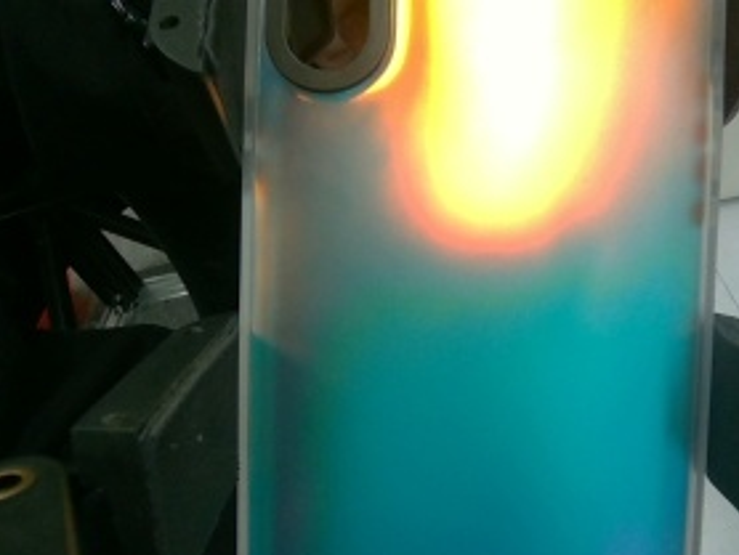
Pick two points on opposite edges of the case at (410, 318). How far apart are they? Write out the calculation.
Actual size ~ 6.4 cm
Endpoints: (240, 318), (708, 318)
Apparent size = 708 - 240 = 468 px
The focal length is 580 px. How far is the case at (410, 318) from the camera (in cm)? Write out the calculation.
Depth = focal length * actual size / apparent size = 580 * 6.4 / 468 = 7.9 cm
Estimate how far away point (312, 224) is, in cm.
7.8
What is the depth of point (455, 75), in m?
0.07
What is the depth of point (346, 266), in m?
0.08
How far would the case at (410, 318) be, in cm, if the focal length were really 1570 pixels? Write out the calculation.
Depth = focal length * actual size / apparent size = 1570 * 6.4 / 468 = 21.5 cm
